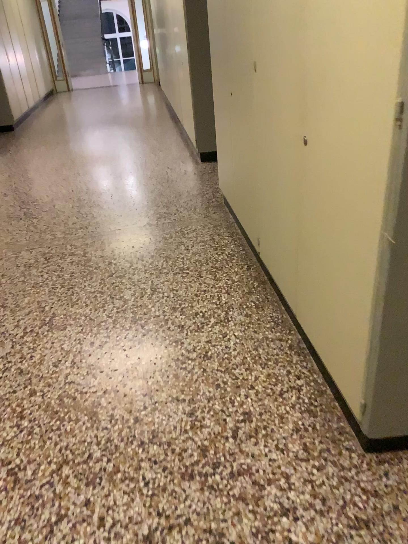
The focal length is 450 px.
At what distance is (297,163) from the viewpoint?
5.73 ft

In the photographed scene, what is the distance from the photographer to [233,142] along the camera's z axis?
9.02 feet

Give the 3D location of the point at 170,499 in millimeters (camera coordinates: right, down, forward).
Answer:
(-109, 770, 1493)

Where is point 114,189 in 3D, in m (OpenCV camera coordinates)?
(-0.86, -0.75, 4.39)

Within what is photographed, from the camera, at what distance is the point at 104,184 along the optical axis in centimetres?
453

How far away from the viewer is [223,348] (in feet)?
7.05

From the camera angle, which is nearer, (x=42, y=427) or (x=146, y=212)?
(x=42, y=427)

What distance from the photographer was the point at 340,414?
5.66 ft

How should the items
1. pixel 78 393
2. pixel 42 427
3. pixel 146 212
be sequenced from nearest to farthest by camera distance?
pixel 42 427
pixel 78 393
pixel 146 212

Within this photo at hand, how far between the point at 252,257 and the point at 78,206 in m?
1.94

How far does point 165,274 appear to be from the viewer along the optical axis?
2.84 m

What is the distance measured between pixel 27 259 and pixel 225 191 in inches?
58.5

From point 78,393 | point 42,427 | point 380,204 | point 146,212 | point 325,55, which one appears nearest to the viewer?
point 380,204

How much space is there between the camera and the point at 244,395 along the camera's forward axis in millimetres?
1868

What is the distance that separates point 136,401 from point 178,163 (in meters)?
3.43

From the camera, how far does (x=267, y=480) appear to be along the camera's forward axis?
1520mm

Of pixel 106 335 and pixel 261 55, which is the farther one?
pixel 106 335

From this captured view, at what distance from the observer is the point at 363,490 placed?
1.45 metres

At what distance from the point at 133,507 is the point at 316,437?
68 cm

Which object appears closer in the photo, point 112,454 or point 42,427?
point 112,454

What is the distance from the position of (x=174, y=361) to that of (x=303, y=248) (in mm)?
797

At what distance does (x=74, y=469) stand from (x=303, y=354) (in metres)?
1.07

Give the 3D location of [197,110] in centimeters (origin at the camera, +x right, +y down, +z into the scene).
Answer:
(-4, -127, 370)
